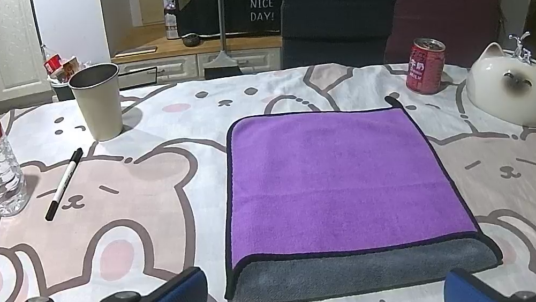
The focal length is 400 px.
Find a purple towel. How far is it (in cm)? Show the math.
Position in the image: (342, 203)
Opposite edges: (228, 212), (460, 197)
Apparent size = sqrt((460 - 228)^2 + (212 - 197)^2) = 232 px
Physical size ≈ 29.0 cm
Distance from the camera = focal length * physical size / apparent size = 400 * 29.0 / 232 = 50.0 cm
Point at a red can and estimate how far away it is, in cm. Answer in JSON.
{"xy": [429, 53], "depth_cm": 66.0}
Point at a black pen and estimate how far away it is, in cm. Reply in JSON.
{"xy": [78, 154], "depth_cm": 52.0}
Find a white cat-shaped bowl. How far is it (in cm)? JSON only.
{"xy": [512, 89], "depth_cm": 62.1}
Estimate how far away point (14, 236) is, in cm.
39.6
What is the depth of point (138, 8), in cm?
228.9
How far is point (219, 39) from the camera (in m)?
2.100
